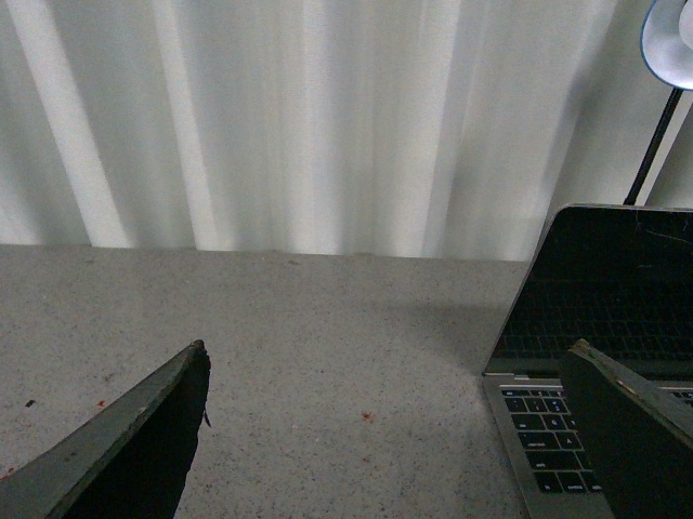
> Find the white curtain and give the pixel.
[303, 119]
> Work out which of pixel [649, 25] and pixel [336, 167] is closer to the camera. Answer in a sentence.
Pixel [649, 25] is closest.
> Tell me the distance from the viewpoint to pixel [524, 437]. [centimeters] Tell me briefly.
37 centimeters.
